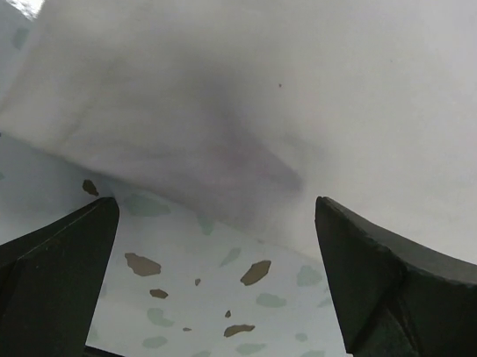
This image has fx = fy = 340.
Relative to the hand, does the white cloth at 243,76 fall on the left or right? Right
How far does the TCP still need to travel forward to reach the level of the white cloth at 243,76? 0.033 m
